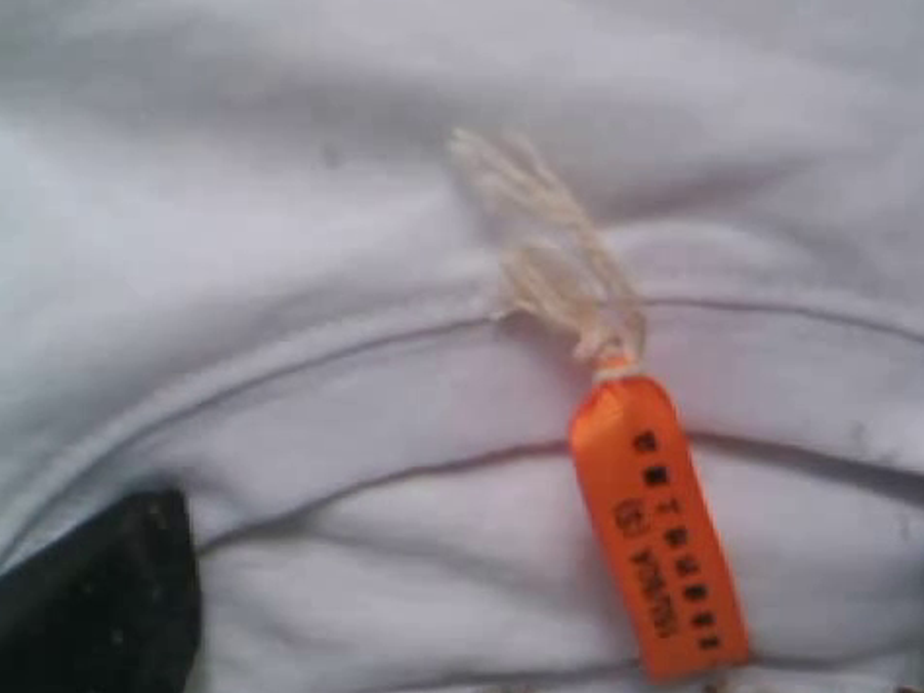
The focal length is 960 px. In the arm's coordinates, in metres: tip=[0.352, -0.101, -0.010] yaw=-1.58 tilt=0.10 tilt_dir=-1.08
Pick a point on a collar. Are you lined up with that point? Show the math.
Collar: pixel (422, 401)
Where the gripper would land: (565, 529)
Offset right in the image ≈ -0.018 m
Offset up in the image ≈ 0.019 m
Image right, in the arm's axes = (cos(yaw), sin(yaw)) = (cos(-1.58), sin(-1.58)) = (-0.009, -1.000)
Image up, in the arm's axes = (-sin(yaw), cos(yaw)) = (1.000, -0.009)
Move = offset right × image right + offset up × image up = -0.018 × (-0.009, -1.000) + 0.019 × (1.000, -0.009) = (0.019, 0.018) m
Goal = tip + move = (0.352, -0.101) + (0.019, 0.018) = (0.371, -0.083) m
Distance to move = √(0.019² + 0.018²) = 0.026 m
Lined up (within 0.02 m)? 0.026 ≥ 0.02, so no
